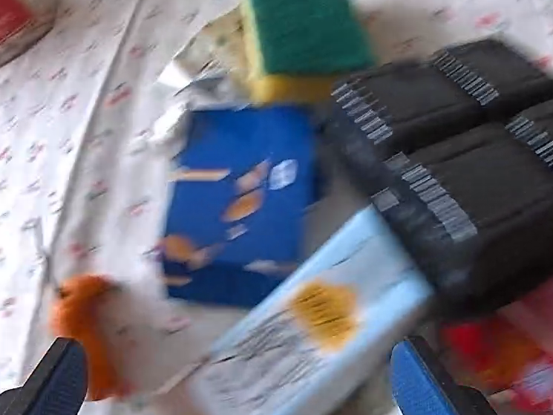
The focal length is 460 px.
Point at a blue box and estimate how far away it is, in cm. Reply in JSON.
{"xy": [243, 177], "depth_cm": 22.1}
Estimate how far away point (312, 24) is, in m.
0.22
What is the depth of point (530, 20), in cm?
21.4
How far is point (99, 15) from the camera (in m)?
0.34
